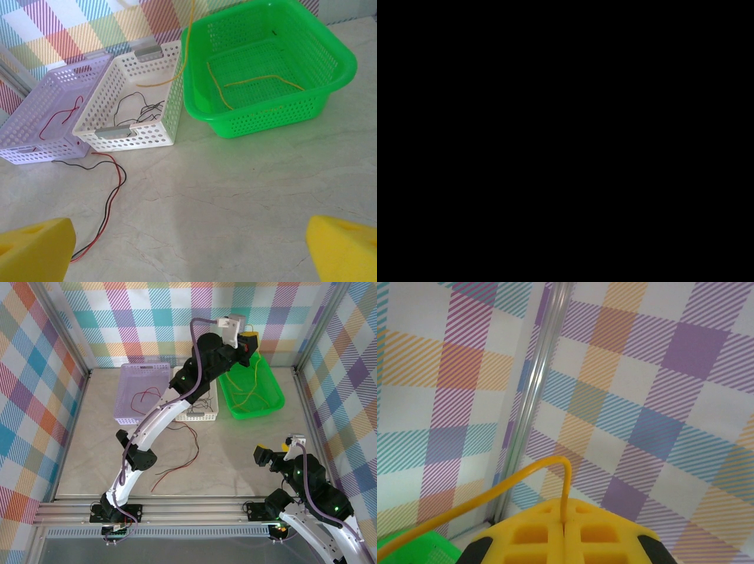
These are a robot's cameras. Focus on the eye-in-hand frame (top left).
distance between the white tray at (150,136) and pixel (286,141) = 10 inches
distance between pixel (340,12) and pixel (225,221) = 23 inches
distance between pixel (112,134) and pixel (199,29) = 14 inches
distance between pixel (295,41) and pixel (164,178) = 16 inches
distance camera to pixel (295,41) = 20 inches
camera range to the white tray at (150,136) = 18 inches
